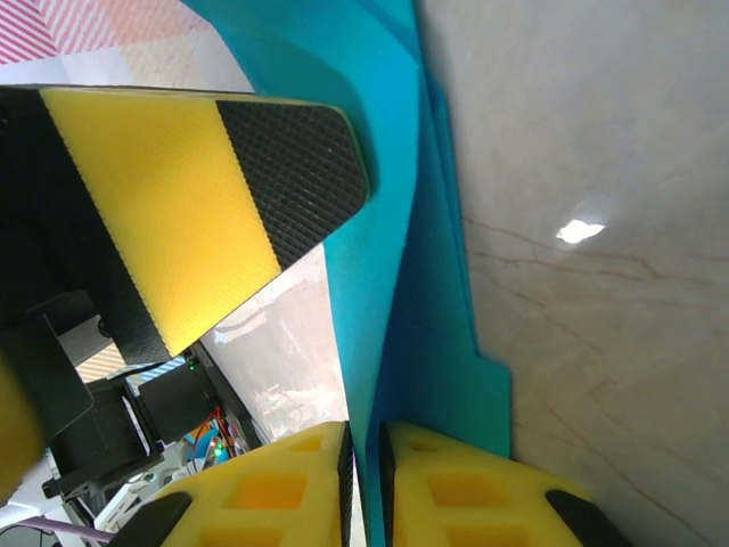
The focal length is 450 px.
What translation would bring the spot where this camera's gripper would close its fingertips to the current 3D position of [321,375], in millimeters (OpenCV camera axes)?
(-14, -2, 53)

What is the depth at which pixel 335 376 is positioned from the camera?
0.439ft

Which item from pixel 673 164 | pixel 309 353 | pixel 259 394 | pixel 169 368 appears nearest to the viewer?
pixel 673 164

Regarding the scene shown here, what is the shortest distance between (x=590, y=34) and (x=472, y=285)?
0.114 ft

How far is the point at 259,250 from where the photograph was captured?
0.073 metres

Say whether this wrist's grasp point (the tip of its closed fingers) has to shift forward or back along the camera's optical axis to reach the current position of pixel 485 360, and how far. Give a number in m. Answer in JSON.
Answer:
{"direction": "back", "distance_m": 0.025}

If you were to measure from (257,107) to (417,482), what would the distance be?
5.8 centimetres

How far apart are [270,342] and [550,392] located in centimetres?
14.3

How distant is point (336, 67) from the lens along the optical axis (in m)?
0.066

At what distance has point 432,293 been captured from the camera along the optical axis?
0.071m

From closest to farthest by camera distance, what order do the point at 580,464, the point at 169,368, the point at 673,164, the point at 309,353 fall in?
the point at 673,164, the point at 580,464, the point at 309,353, the point at 169,368

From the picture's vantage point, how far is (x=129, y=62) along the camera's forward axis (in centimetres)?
19.8

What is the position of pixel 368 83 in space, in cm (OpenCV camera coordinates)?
(0.1, -2.6, 6.2)

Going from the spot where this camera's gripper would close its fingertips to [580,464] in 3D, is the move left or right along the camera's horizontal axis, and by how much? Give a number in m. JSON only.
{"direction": "right", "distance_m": 0.029}

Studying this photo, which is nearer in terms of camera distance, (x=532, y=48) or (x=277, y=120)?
(x=532, y=48)

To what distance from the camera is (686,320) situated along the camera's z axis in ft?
0.135

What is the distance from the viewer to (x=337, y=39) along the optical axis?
63 mm

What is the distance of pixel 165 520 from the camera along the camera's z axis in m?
0.057

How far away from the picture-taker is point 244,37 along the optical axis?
0.086 metres

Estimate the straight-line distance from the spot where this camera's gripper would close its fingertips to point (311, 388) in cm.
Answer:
7.2

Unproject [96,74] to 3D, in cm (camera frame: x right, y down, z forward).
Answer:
(-18.0, -13.7, 30.4)

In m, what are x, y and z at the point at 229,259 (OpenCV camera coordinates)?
(-0.021, -0.003, 0.073)

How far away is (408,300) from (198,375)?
386 mm

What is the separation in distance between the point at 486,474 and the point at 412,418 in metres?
0.019

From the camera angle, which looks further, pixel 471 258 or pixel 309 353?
pixel 309 353

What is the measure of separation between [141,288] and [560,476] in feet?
0.230

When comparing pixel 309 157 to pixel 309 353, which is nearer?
pixel 309 157
